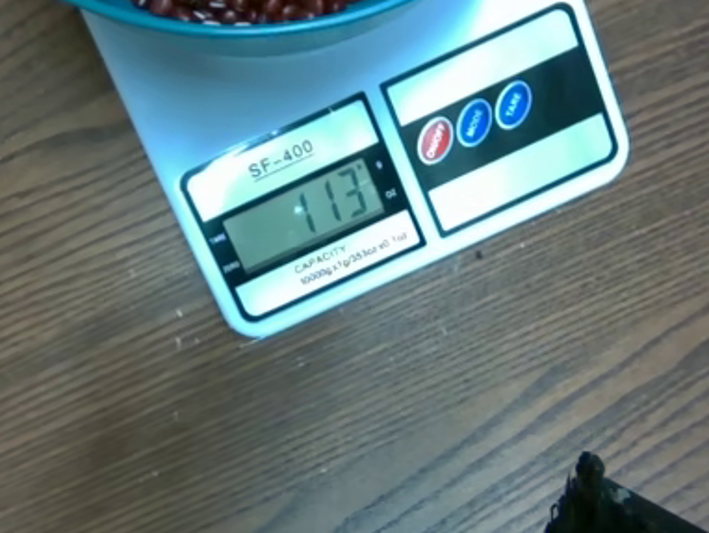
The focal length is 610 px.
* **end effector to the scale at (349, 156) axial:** 131 millimeters
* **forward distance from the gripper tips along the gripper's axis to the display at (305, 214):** 125 millimeters
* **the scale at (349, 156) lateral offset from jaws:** 22 millimeters to the right
